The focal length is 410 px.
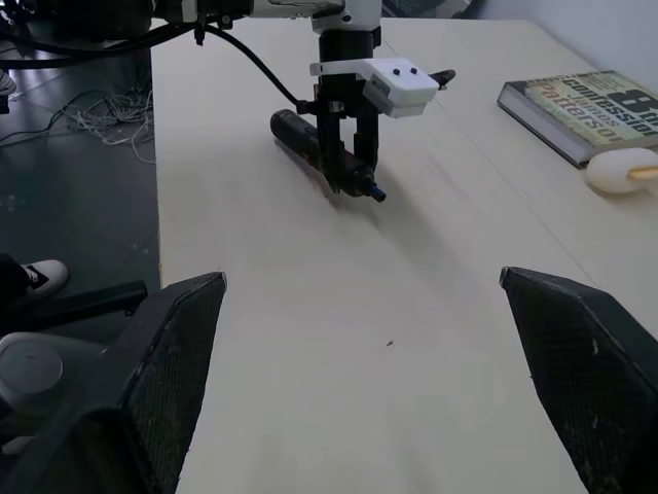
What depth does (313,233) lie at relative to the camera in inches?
15.04

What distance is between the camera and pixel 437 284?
35.9cm

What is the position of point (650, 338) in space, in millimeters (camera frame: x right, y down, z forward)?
(53, 15, 64)

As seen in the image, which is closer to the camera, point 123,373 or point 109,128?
point 123,373

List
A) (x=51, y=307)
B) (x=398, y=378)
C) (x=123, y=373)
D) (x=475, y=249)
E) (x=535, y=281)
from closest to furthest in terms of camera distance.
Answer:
(x=123, y=373)
(x=535, y=281)
(x=398, y=378)
(x=475, y=249)
(x=51, y=307)

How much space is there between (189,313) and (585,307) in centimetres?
7.4

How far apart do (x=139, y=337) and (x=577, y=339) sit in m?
0.08

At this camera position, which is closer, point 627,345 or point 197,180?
point 627,345

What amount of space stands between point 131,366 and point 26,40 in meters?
0.31

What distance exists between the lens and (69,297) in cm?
97.0

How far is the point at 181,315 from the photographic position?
0.07 m

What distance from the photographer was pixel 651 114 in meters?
0.57

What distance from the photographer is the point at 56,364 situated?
16.46 inches

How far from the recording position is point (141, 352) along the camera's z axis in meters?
0.06

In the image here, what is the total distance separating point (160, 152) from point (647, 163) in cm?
55.3

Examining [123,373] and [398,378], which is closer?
[123,373]

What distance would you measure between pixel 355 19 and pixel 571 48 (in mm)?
678

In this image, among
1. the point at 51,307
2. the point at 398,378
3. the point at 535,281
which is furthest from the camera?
the point at 51,307

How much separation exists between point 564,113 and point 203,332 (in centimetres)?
60.7

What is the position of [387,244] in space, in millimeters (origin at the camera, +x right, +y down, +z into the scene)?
(61, 1, 384)

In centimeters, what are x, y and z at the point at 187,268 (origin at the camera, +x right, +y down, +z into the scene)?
(-11.5, 2.1, 34.0)

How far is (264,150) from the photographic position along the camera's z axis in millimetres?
453

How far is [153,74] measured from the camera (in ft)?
1.75
